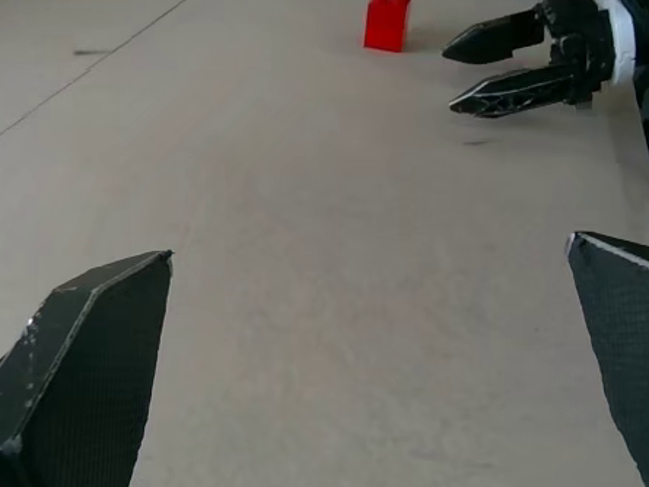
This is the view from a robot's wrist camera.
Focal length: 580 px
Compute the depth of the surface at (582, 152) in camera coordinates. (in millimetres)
359 millimetres

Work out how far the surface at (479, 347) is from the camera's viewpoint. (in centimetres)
24.6 centimetres

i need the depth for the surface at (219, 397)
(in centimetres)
22.5 centimetres

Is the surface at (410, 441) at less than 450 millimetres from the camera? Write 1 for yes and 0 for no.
1

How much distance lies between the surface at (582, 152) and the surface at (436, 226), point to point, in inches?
4.9 inches

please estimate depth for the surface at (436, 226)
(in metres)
0.305 metres

